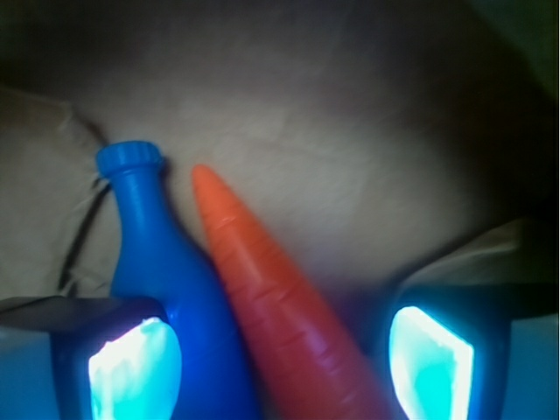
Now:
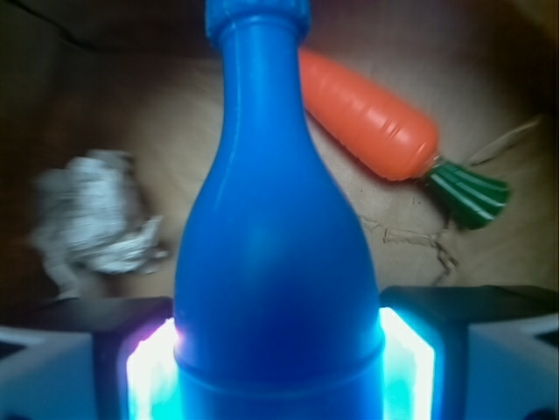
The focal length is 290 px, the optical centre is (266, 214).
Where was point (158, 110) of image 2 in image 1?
out of view
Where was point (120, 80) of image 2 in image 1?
out of view
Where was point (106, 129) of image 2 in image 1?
out of view
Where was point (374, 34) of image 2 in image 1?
[292, 51]
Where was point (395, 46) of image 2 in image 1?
[322, 74]
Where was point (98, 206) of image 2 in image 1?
out of view
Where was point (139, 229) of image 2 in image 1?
out of view
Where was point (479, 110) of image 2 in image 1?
[429, 176]
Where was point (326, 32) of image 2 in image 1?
[219, 39]
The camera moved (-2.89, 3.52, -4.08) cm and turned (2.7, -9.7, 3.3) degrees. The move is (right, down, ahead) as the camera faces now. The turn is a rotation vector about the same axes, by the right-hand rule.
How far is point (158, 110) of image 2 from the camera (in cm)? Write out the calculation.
Match in image 1: out of view, so can't triangulate
Depth ≈ 13.8 cm
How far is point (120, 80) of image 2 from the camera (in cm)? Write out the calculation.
Match in image 1: out of view, so can't triangulate
Depth ≈ 13.9 cm
